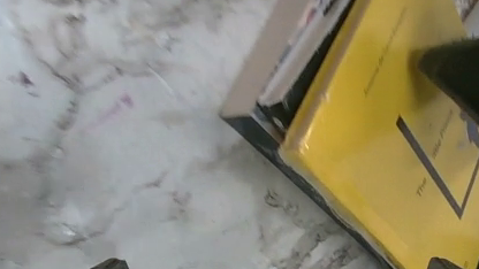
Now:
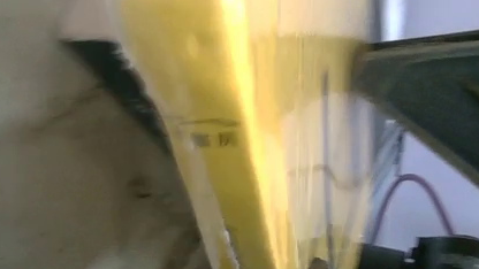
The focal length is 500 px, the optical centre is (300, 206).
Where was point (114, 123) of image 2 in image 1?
[254, 160]
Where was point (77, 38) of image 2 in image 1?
[229, 115]
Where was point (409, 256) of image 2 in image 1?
out of view
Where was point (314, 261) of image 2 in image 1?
moved
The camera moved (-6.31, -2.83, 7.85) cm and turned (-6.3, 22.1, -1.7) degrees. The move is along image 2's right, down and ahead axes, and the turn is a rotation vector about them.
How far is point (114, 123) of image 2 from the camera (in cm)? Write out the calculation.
In image 1: (254, 160)
Lens distortion: small
With the camera's turn undone = (254, 160) rotated by (6.3, -22.1, 1.7) degrees = (41, 89)
Disparity in x = 41 − 114 = -73 px
Pixels from centre = 41 − 300 = -259 px
Depth = (focal length × move right − pixels from centre × move ahead) / disparity = (500 × (-6.31) − (-259) × 7.85) / (-73) = (-3155 − (-2033.15)) / (-73) = -1121.85 / (-73) = 15.4 cm
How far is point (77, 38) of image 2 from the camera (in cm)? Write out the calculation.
In image 1: (229, 115)
Lens distortion: small
With the camera's turn undone = (229, 115) rotated by (6.3, -22.1, 1.7) degrees = (8, 32)
Disparity in x = 8 − 77 = -69 px
Pixels from centre = 8 − 300 = -292 px
Depth = (focal length × move right − pixels from centre × move ahead) / disparity = (500 × (-6.31) − (-292) × 7.85) / (-69) = (-3155 − (-2292.2)) / (-69) = -862.8 / (-69) = 12.5 cm
